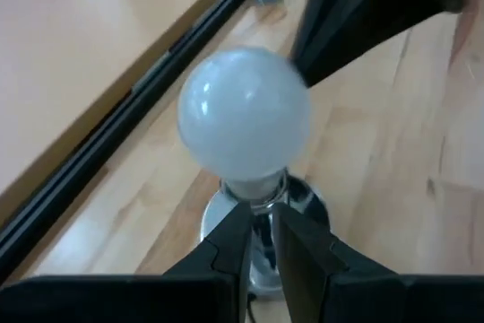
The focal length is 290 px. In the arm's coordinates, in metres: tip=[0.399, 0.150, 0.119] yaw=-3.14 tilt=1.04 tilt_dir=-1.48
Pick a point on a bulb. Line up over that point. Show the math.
Bulb: at (245, 113)
Going straight down, the gripper lands at: (278, 299)
Error right in the picture ≈ -0.002 m
Error up in the picture ≈ 0.029 m
Picture right, in the arm's axes = (cos(yaw), sin(yaw)) = (cos(-3.14), sin(-3.14)) = (-1.000, -0.002)
Picture up, in the arm's axes = (-sin(yaw), cos(yaw)) = (0.002, -1.000)
Move = error right × picture right + error up × picture up = -0.002 × (-1.000, -0.002) + 0.029 × (0.002, -1.000) = (0.002, -0.029) m
New position = tip + move = (0.399, 0.150) + (0.002, -0.029) = (0.401, 0.121) m
Distance to move = √(0.002² + (-0.029)²) = 0.029 m
Lined up already (within 0.02 m)? 0.029 ≥ 0.02, so no
